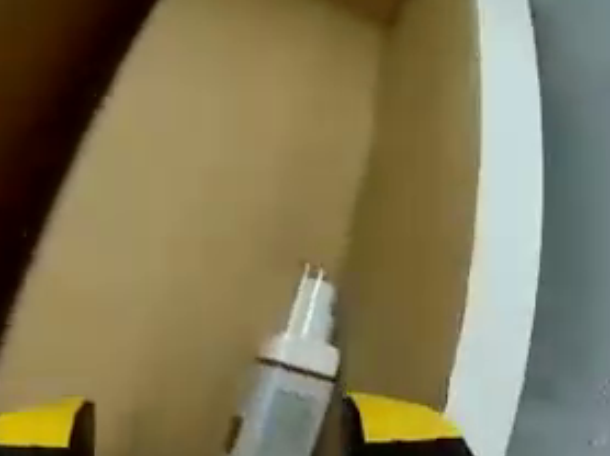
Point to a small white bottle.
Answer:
(273,432)

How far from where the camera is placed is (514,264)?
245 millimetres

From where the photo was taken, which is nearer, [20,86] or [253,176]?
[20,86]

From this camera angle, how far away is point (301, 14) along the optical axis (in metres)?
0.24

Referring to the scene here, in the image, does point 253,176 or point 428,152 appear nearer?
point 428,152

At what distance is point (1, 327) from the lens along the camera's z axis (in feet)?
0.49

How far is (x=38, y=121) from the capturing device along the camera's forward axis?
15.8 centimetres

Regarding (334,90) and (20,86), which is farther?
(334,90)

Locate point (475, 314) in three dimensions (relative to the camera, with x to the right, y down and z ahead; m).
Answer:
(0.090, 0.045, 0.228)

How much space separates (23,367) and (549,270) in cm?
32.7

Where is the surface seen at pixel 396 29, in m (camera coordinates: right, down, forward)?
(0.054, -0.109, 0.240)

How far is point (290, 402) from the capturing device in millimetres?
155

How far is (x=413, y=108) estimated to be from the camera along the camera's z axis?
189mm

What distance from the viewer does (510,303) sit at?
23.8 cm

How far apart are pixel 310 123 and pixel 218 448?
151mm

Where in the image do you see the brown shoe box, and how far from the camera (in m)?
(224, 137), 0.202 m

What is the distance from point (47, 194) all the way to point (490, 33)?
30.0 cm

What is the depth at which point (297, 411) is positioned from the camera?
155 mm

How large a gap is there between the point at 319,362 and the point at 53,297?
4.10 inches
